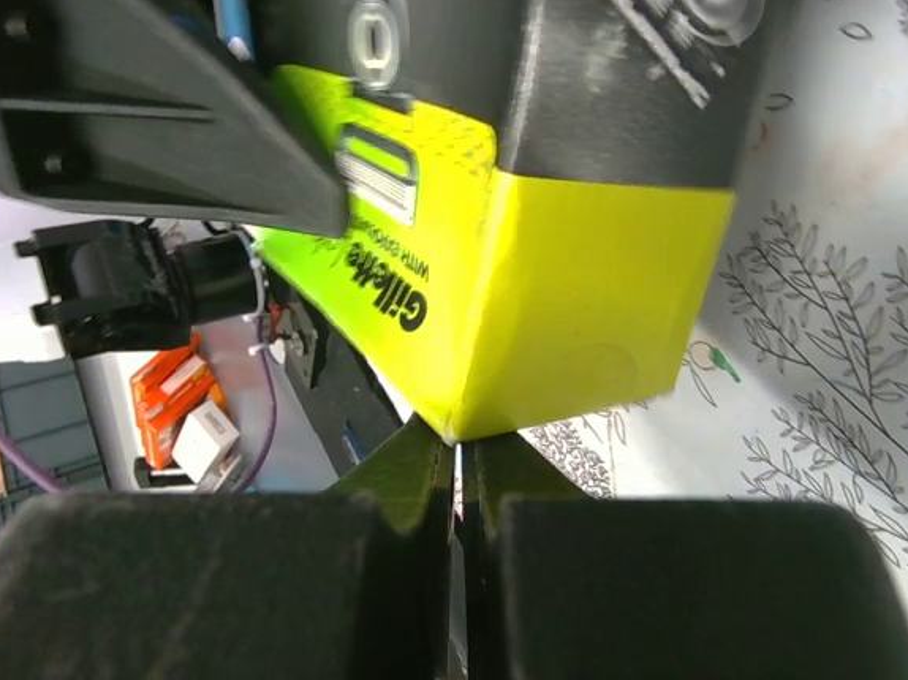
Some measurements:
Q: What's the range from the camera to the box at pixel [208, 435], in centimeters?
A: 75.7 centimeters
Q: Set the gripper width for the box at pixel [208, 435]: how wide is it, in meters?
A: 0.068 meters
